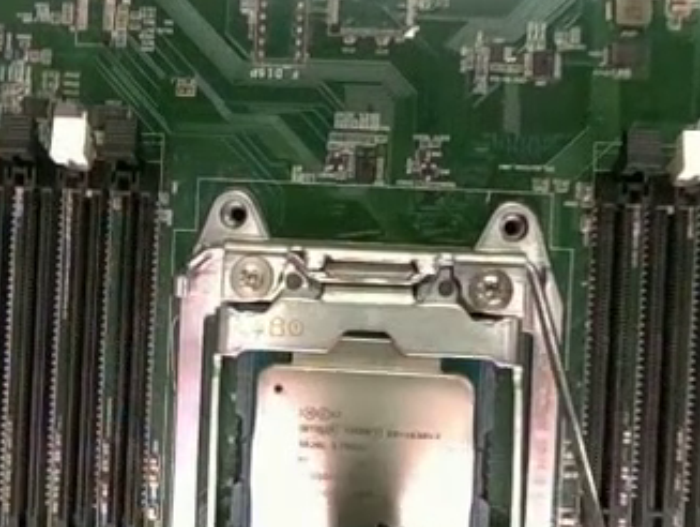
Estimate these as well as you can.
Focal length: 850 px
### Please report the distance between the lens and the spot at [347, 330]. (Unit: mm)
165

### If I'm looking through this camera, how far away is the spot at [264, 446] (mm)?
166

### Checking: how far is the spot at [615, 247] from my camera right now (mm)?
167

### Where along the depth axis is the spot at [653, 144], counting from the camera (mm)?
151

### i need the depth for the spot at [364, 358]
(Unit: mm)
166

